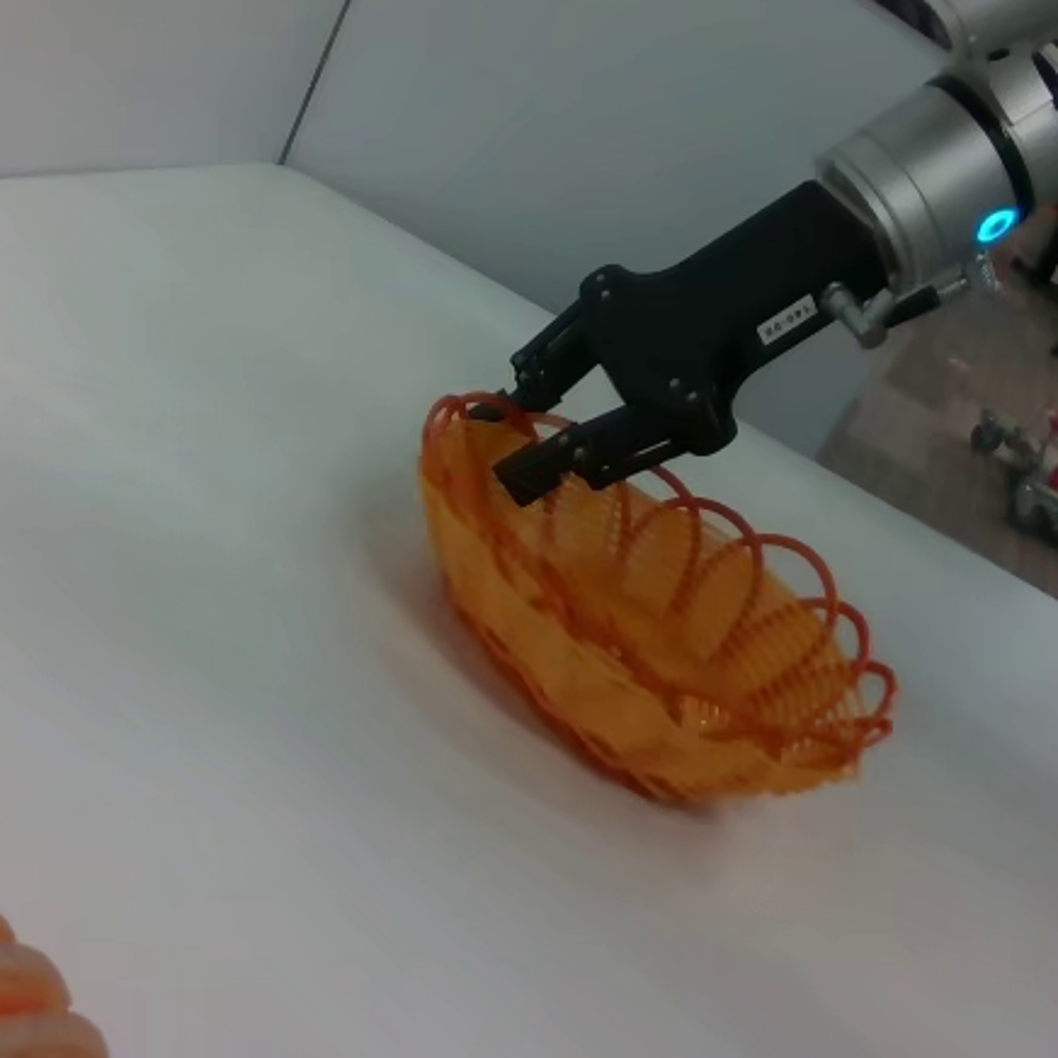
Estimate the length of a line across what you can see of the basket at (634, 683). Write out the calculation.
Physical size ≈ 14.5 cm
Edges: (427, 513), (869, 746)
Size in pixels = √((869 − 427)² + (746 − 513)²) = 500 px
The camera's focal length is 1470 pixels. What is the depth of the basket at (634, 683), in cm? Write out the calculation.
Distance = focal length × physical size ÷ size in pixels = 1470 × 14.5 ÷ 500 = 42.6 cm
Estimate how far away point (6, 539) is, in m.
0.400
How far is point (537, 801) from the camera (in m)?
0.400
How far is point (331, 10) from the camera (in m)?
0.831
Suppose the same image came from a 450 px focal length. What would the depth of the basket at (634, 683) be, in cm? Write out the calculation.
Distance = focal length × physical size ÷ size in pixels = 450 × 14.5 ÷ 500 = 13.1 cm
